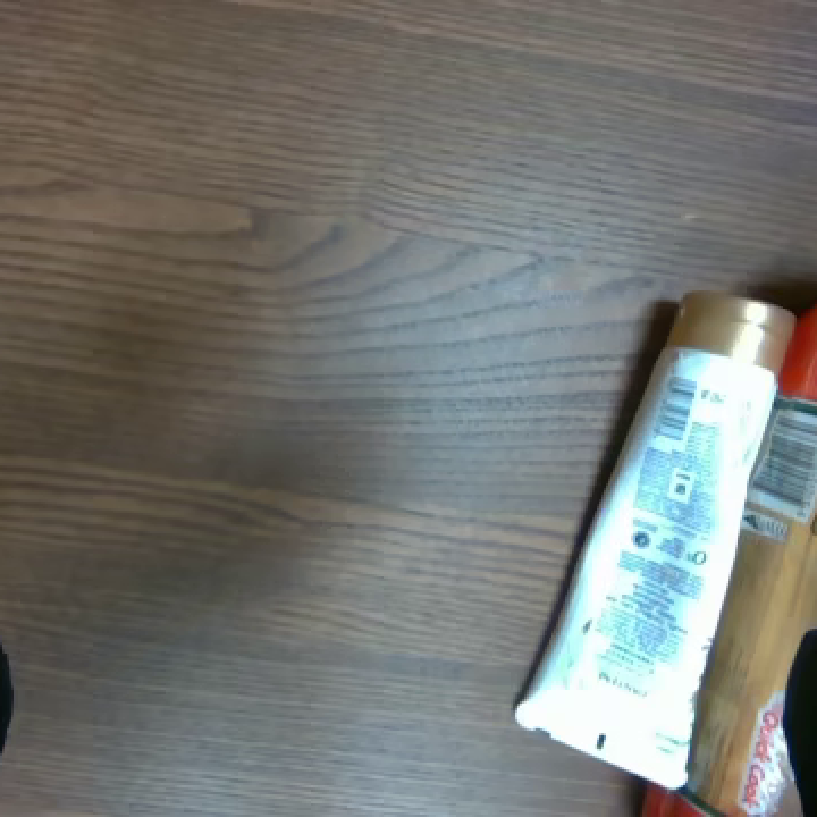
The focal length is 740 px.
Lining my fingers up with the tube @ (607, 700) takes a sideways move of 0.10 meters right.
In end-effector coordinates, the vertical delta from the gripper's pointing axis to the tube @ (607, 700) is 0.19 meters down.
